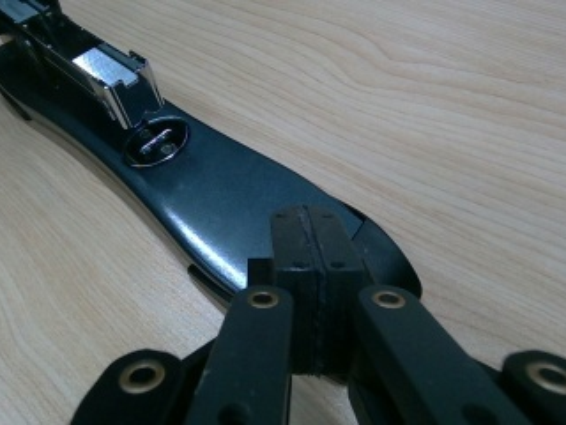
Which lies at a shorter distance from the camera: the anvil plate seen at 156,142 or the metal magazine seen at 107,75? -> The closer one is the metal magazine.
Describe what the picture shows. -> A black stapler lies on a light wood-grain surface, with a black robotic gripper in front of it.
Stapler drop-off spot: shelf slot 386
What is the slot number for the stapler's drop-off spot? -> 386
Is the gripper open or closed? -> Closed
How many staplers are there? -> One
